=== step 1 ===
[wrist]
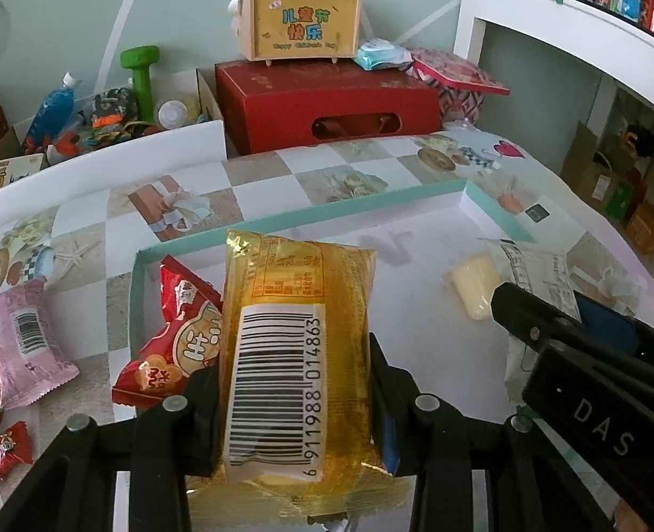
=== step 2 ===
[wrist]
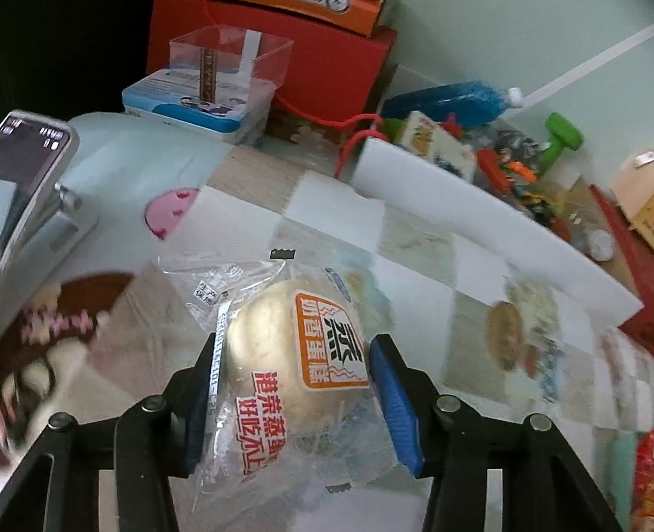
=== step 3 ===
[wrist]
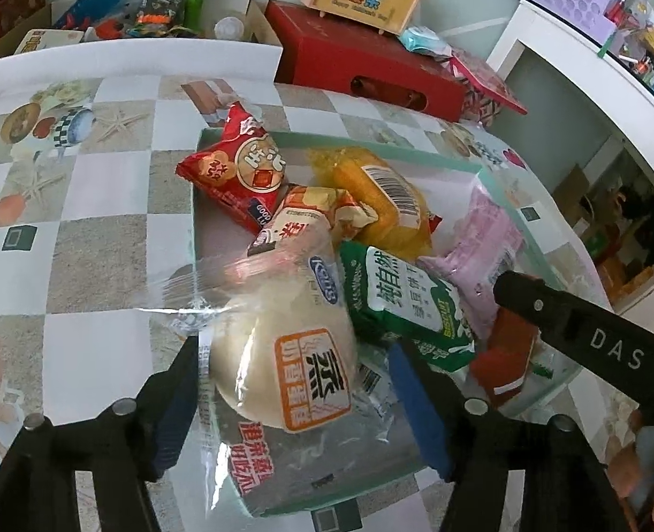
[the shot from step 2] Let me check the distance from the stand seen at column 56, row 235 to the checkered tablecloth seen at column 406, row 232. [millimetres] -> Looks like 233 mm.
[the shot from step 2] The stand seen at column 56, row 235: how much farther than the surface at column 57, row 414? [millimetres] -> by 91 mm
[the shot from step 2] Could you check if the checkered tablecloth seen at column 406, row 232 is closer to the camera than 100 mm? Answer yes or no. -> no
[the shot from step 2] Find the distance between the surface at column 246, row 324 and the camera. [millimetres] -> That's 87 mm.
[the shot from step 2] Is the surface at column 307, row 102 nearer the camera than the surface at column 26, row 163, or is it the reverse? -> The surface at column 26, row 163 is nearer.
